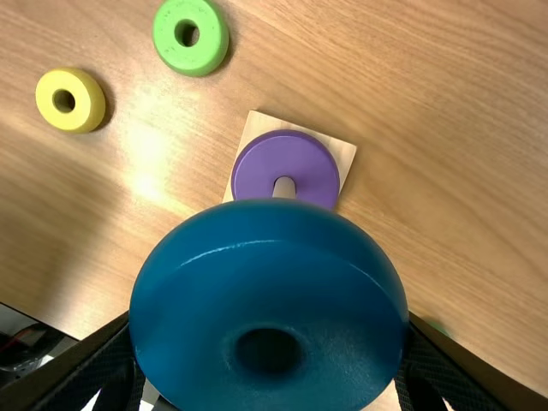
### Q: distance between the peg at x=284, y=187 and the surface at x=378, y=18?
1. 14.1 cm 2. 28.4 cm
1. 14.1 cm

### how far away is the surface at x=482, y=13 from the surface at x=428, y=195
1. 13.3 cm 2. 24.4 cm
1. 13.3 cm

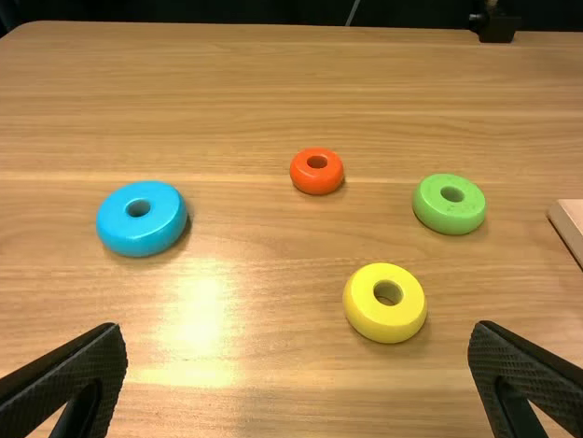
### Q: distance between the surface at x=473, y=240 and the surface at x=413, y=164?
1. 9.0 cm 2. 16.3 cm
1. 9.0 cm

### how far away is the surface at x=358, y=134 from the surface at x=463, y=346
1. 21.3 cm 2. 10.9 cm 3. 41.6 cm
1. 21.3 cm

